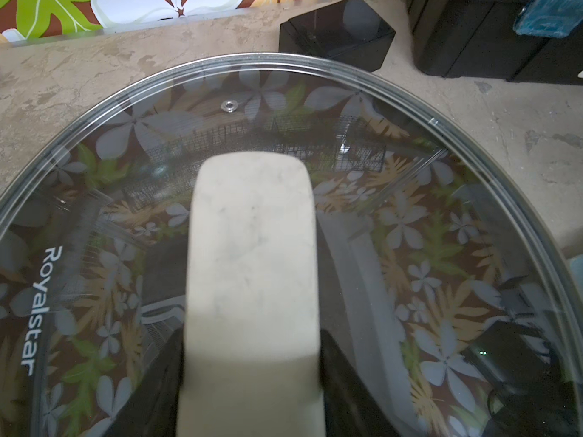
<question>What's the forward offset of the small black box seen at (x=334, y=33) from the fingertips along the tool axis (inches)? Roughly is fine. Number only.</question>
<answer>11</answer>
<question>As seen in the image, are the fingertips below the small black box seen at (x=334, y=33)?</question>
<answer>Yes</answer>
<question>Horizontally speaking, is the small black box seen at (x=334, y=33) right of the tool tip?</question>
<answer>Yes</answer>
